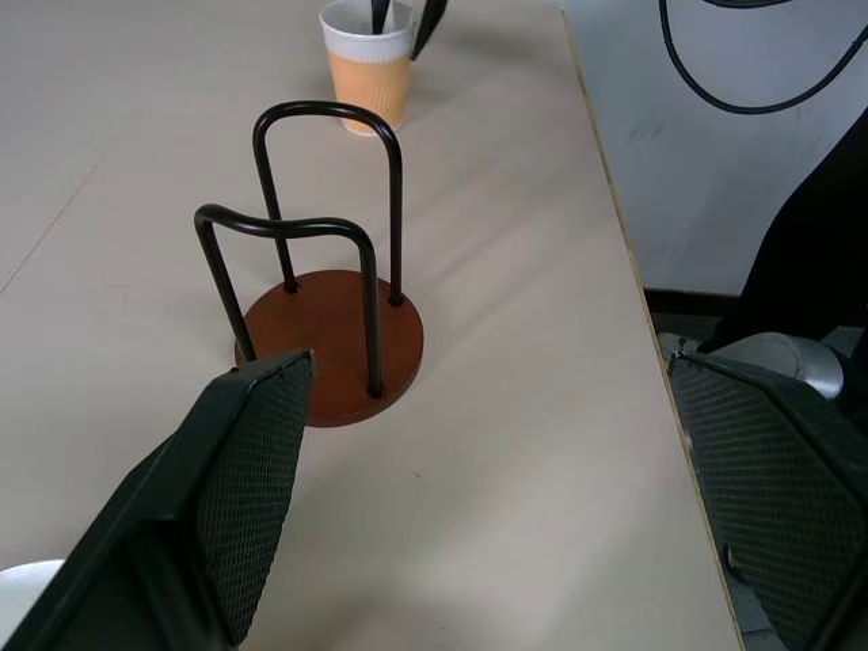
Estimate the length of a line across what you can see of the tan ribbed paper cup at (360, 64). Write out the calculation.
Actual span ≈ 6.1 cm
Edge pixels: (330, 64), (408, 64)
Span in pixels = 408 − 330 = 78 px
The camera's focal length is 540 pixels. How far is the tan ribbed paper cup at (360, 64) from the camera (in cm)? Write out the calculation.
Depth = focal length × actual span ÷ span in pixels = 540 × 6.1 ÷ 78 = 42.2 cm
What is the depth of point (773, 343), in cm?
43.0
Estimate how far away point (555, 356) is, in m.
0.309
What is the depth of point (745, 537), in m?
0.080
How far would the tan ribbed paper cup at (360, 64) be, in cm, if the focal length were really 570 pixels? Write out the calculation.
Depth = focal length × actual span ÷ span in pixels = 570 × 6.1 ÷ 78 = 44.6 cm
